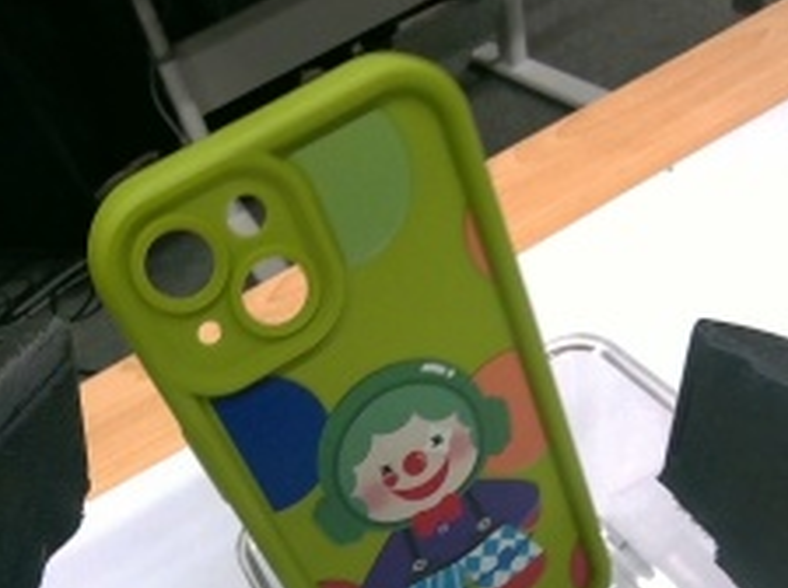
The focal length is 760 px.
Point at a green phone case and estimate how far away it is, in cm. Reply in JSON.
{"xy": [372, 393], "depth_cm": 15.7}
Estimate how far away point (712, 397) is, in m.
0.094
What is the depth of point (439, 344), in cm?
15.8
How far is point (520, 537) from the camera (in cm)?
18.6
